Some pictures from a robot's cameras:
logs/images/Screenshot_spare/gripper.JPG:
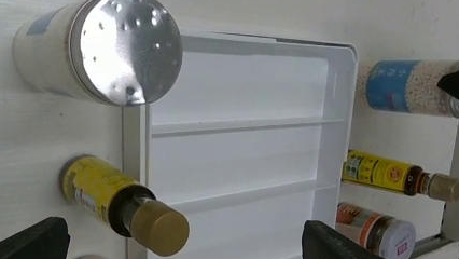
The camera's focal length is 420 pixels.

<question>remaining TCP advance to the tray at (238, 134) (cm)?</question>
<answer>24.2 cm</answer>
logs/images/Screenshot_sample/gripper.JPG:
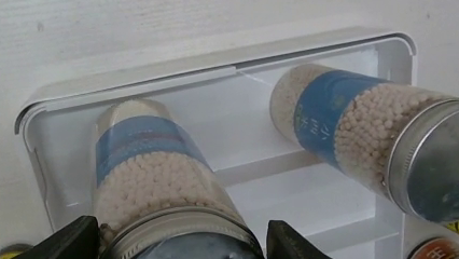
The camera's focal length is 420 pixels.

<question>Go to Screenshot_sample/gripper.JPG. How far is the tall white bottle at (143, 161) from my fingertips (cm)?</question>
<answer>3.6 cm</answer>
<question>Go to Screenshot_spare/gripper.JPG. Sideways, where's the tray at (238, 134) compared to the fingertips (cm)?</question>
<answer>right 4.7 cm</answer>
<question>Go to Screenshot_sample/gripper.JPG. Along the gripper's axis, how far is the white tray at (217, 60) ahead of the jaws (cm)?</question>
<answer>15.4 cm</answer>
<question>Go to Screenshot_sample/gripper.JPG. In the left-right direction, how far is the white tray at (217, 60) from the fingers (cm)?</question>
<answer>right 1.7 cm</answer>
